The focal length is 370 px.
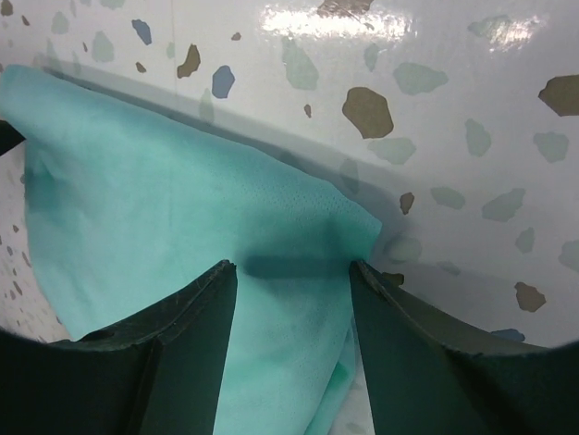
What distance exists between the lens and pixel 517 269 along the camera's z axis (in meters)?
0.119

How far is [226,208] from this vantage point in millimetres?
151

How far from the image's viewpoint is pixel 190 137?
0.159 meters

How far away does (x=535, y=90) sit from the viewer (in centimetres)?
10.2

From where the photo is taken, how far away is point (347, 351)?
0.161 metres

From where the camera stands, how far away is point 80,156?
0.202 metres

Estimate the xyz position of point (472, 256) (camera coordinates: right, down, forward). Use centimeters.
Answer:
(6.4, 1.4, 12.6)

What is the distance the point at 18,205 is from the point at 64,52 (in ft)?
0.642

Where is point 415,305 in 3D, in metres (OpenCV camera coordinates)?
(0.033, 0.023, 0.095)

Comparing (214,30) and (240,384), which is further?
(240,384)

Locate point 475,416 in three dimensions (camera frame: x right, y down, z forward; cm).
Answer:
(2.8, 3.0, 5.4)

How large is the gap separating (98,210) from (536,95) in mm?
222

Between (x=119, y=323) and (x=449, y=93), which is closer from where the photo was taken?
(x=119, y=323)

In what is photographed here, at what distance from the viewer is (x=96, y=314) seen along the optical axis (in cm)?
25.4

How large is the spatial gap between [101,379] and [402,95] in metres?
0.116

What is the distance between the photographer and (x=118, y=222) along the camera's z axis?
208 millimetres

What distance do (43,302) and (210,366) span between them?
388 millimetres

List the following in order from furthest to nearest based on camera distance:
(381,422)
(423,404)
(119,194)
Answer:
(119,194) > (381,422) > (423,404)

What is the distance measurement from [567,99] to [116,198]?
0.202m

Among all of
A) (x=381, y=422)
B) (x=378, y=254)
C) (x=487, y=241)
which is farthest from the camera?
(x=378, y=254)

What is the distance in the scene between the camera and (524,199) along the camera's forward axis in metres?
0.112

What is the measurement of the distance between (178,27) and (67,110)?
76 mm

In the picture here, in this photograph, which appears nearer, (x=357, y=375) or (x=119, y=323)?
(x=119, y=323)
